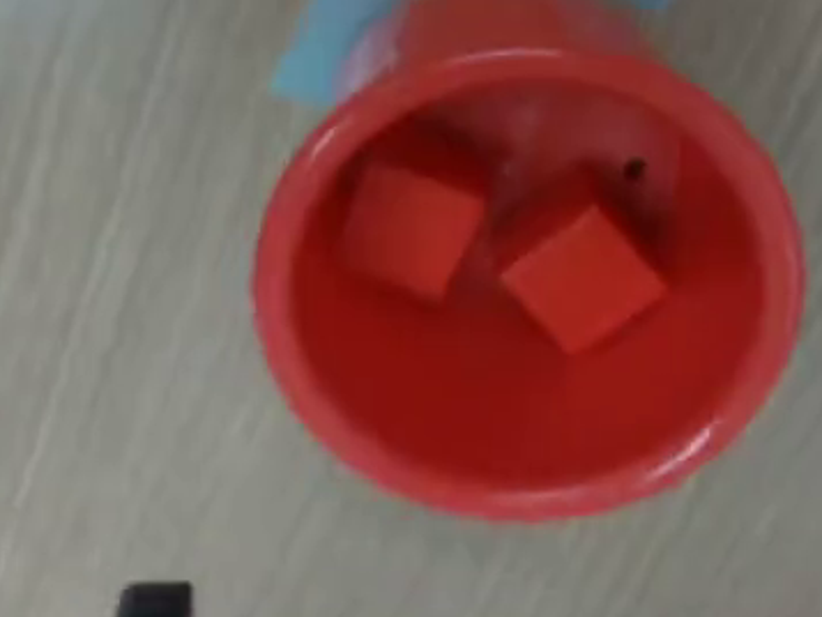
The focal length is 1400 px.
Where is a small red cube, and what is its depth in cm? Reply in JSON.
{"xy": [572, 265], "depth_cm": 29.3}
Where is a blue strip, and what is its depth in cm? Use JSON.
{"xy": [353, 1], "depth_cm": 30.4}
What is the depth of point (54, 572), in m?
0.373
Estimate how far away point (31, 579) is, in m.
0.374
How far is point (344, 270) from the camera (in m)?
0.286
